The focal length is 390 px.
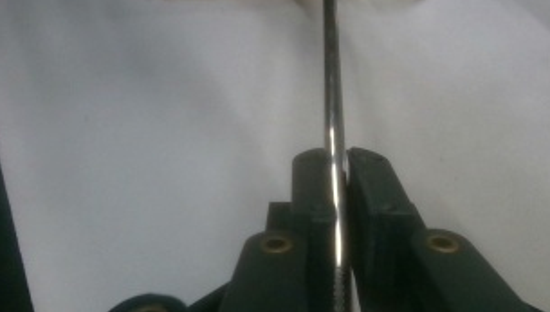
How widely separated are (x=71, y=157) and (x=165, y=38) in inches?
2.48

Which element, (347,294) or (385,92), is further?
(385,92)

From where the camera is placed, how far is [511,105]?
142 mm

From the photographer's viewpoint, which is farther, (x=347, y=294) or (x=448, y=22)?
(x=448, y=22)

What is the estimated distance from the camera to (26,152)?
15.7 centimetres

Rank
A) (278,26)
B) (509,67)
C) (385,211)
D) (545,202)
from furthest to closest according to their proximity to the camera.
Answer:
(278,26)
(509,67)
(545,202)
(385,211)

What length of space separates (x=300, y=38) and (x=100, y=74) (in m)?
0.086

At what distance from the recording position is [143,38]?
0.176 meters

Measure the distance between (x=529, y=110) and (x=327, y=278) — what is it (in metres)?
0.115

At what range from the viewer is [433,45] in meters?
0.158

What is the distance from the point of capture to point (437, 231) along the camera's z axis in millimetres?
69

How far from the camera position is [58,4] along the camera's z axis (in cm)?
19.1

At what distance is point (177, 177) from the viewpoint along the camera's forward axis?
0.145 m

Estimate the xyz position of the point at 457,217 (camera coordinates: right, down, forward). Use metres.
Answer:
(0.061, 0.021, 0.127)

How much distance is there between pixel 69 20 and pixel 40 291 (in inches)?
4.71

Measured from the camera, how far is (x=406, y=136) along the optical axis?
142 millimetres

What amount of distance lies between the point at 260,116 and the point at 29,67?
4.16 inches

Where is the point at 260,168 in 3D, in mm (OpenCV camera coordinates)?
(-5, 5, 143)

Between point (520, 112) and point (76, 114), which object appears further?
point (76, 114)

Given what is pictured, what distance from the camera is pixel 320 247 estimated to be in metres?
0.074

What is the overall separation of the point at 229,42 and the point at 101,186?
7.8cm

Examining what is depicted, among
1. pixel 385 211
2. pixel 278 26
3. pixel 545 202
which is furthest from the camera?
pixel 278 26

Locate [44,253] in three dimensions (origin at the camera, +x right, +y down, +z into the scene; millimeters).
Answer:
(-78, 33, 139)
